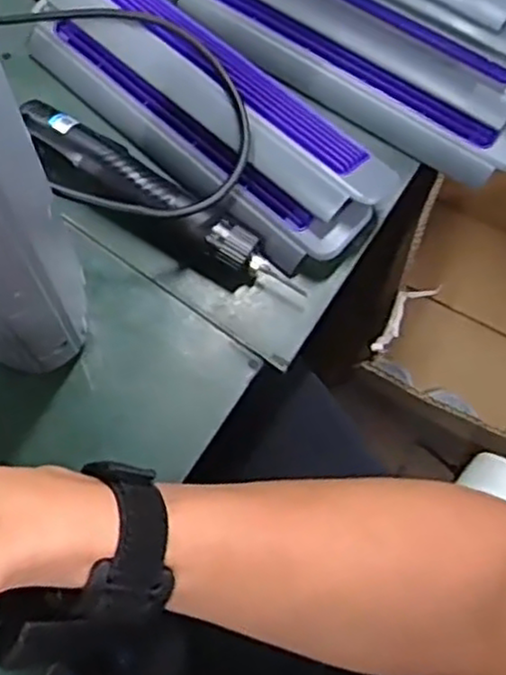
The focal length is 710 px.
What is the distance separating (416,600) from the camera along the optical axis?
343 mm

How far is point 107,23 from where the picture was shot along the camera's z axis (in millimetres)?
482

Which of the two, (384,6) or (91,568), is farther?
(384,6)

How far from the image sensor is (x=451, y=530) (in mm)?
361

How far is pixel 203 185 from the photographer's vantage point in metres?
0.48

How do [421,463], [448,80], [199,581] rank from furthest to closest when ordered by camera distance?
[421,463]
[448,80]
[199,581]

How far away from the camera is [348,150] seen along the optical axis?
492mm

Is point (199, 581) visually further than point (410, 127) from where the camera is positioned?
No

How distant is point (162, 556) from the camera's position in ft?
0.99

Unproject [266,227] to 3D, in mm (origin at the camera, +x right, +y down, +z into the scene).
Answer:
(9, -76, 482)

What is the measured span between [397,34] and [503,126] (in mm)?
100

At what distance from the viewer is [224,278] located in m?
0.48

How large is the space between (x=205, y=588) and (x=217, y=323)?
20.7 cm

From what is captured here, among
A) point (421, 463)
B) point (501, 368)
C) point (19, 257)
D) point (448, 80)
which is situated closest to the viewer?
point (19, 257)

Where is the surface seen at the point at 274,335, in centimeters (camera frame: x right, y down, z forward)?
(1.3, -0.4, 49.0)

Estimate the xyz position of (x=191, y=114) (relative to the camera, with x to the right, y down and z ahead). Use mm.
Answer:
(-43, -158, 479)

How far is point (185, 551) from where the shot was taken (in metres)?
0.31

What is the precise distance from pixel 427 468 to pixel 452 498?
44.4 cm

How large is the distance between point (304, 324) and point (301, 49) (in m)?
0.22

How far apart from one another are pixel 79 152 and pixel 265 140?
129 millimetres

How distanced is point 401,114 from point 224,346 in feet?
0.72

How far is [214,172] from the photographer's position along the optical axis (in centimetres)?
47.6

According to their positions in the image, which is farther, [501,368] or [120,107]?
[501,368]
